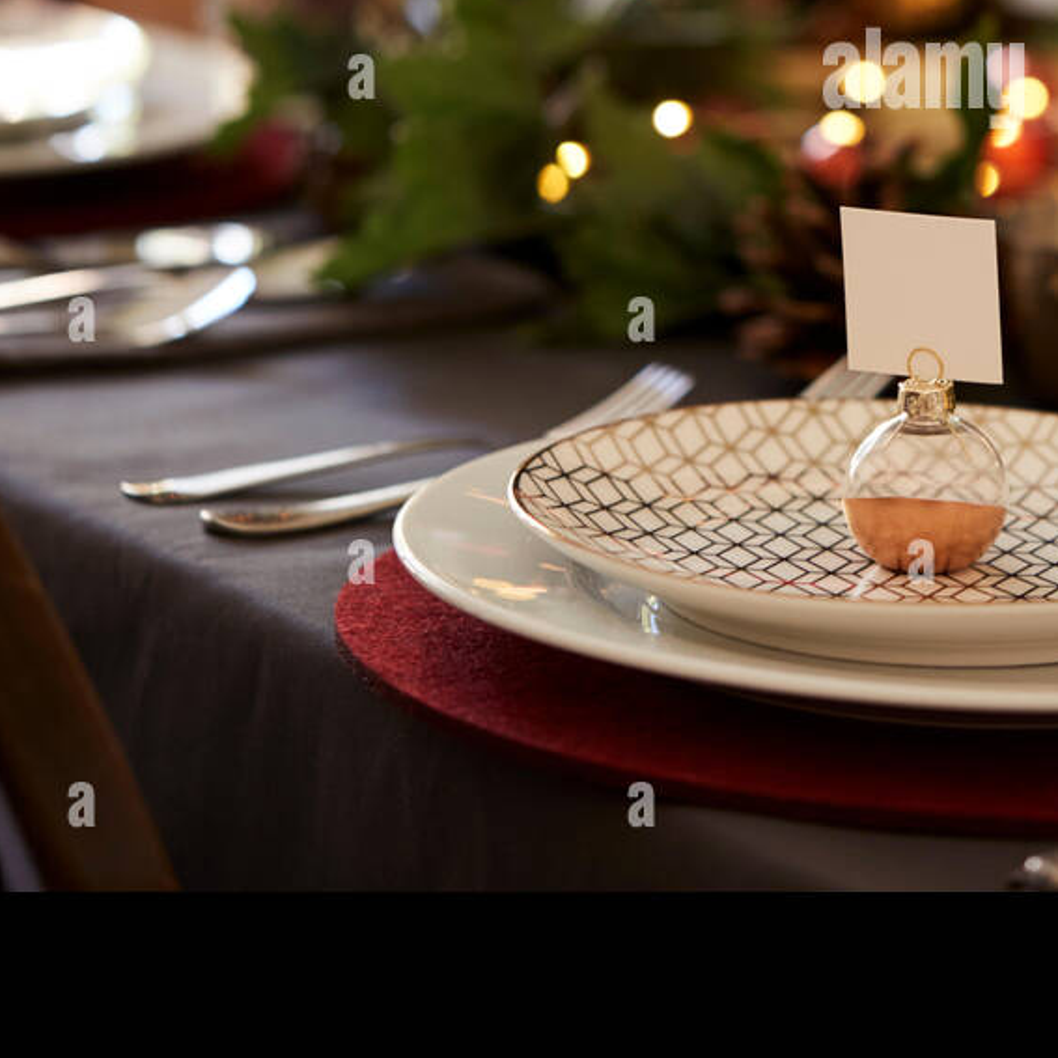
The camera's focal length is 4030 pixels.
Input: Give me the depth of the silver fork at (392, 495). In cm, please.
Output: Around 107.5 cm.
